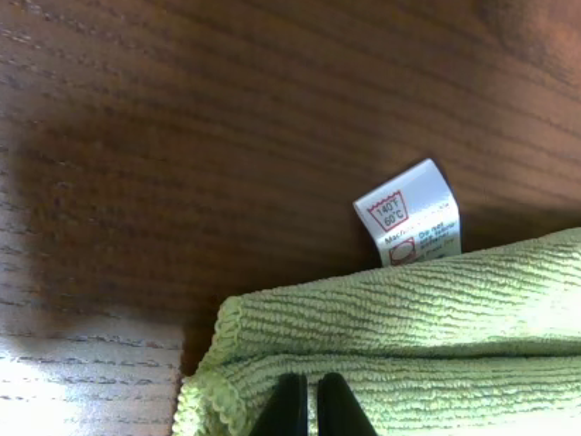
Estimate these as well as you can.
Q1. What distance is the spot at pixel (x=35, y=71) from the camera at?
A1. Depth: 2.9in.

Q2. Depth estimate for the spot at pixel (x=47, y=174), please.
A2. Looks like 3.1in.

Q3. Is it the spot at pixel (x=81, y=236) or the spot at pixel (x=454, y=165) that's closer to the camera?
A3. The spot at pixel (x=81, y=236) is closer to the camera.

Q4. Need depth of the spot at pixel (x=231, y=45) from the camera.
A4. 3.2in or so.

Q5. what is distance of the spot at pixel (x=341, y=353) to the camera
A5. The camera is 3.8in from the spot at pixel (x=341, y=353).

